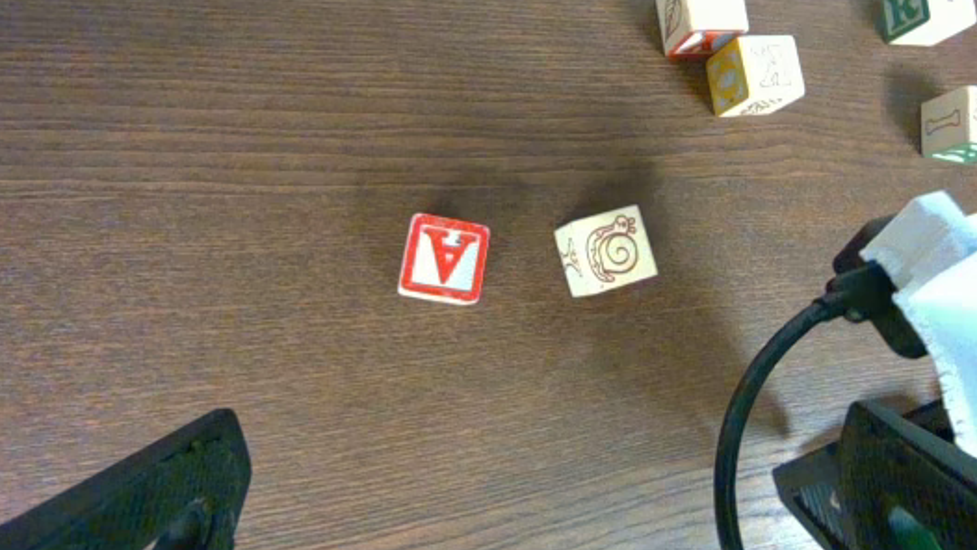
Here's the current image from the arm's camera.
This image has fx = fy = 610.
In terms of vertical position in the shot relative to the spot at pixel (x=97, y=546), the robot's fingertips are further up.
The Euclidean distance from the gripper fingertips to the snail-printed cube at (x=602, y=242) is 15.3 cm.
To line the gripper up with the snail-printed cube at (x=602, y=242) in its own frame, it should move 2.3 cm to the right and 4.1 cm down.
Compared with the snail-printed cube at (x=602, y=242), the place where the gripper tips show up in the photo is lower.
